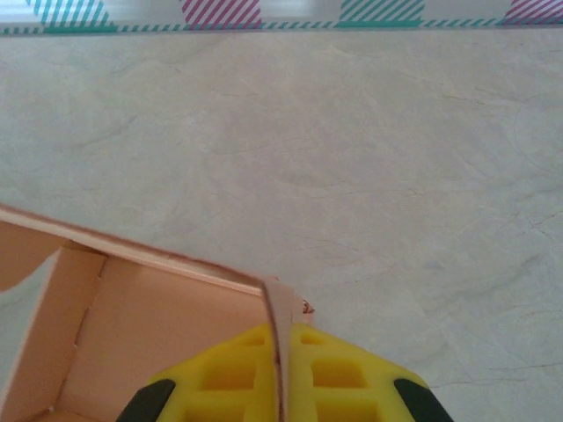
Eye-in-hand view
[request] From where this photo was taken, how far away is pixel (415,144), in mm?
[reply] 292 mm
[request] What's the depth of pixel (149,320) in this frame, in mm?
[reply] 227 mm
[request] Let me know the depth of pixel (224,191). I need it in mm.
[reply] 283 mm
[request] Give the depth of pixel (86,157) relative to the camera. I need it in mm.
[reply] 307 mm
